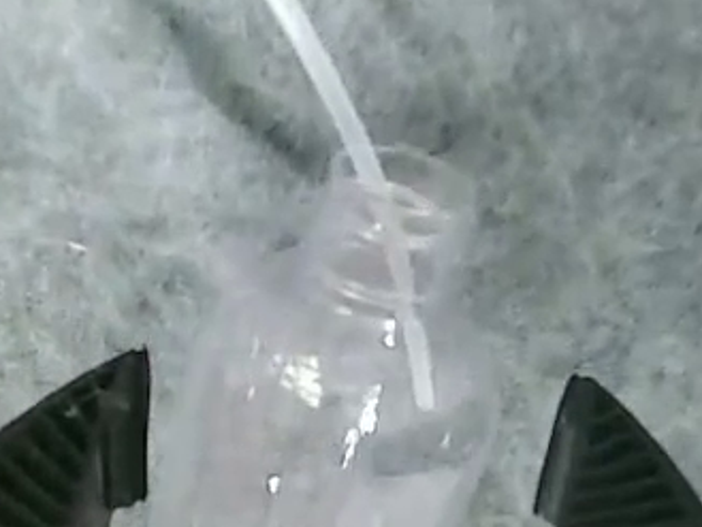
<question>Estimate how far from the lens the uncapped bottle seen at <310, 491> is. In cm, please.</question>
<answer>Approximately 14.8 centimeters.</answer>
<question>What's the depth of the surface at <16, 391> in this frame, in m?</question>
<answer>Approximately 0.148 meters.</answer>
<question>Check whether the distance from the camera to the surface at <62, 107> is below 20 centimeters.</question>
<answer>Yes.</answer>
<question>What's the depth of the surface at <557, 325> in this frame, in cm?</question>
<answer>Approximately 15.1 centimeters.</answer>
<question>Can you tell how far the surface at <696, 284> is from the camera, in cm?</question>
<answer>Approximately 14.9 centimeters.</answer>
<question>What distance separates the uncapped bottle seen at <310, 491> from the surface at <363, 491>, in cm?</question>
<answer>Approximately 0.9 centimeters.</answer>
